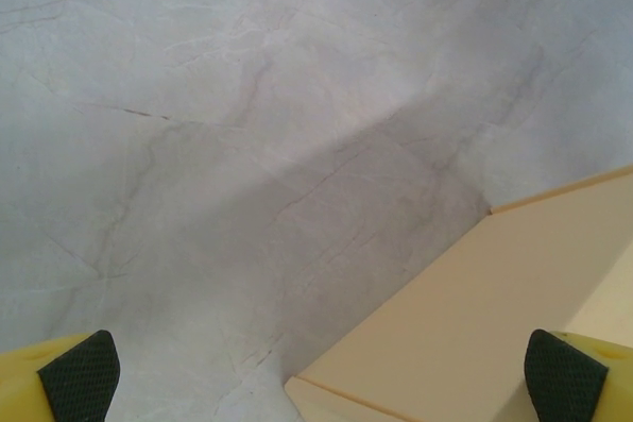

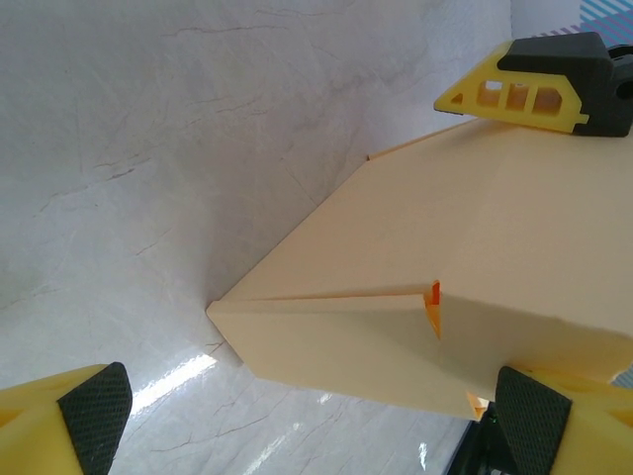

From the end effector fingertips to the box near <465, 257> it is 52 mm.
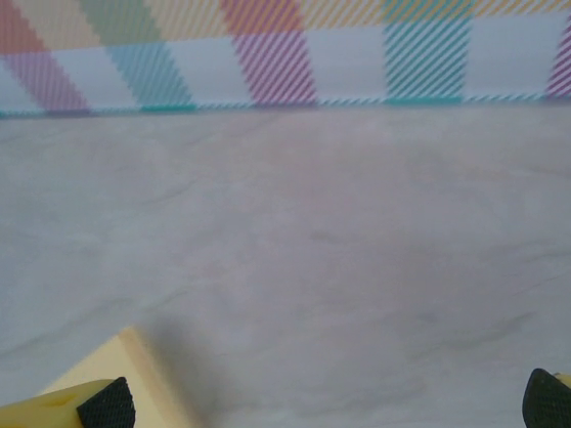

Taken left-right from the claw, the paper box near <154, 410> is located 110 mm left.
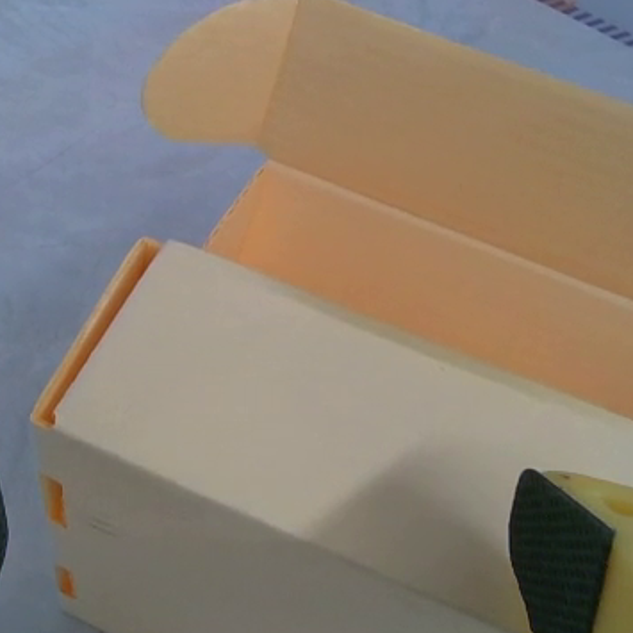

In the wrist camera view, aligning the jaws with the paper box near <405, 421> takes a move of 22 mm right and 2 mm up.
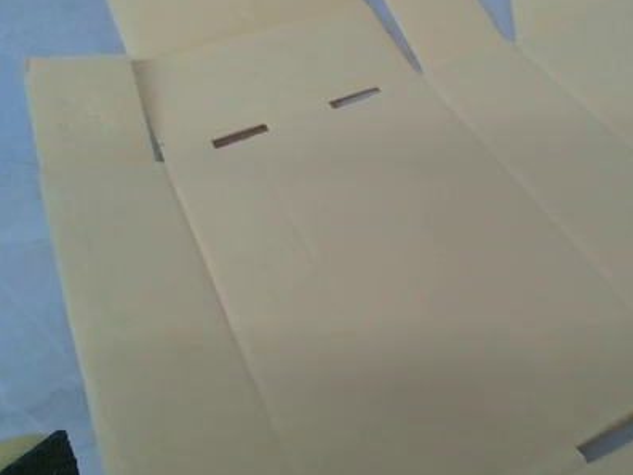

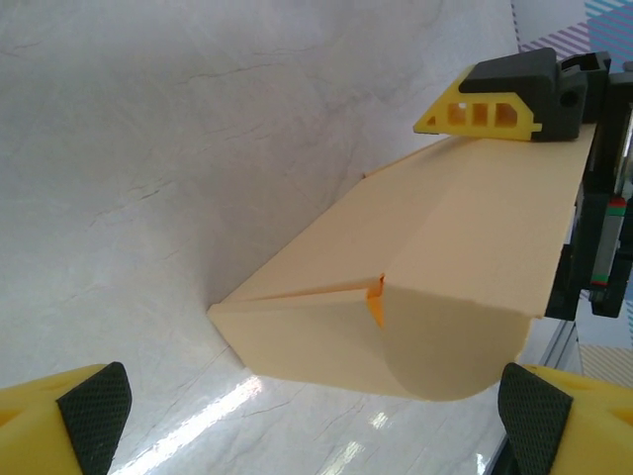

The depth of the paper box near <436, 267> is 112 mm.
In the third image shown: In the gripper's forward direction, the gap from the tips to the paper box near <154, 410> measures 114 mm.
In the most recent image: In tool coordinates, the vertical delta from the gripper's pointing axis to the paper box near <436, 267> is 16 mm up.
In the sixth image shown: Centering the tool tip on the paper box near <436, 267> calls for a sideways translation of 36 mm right.
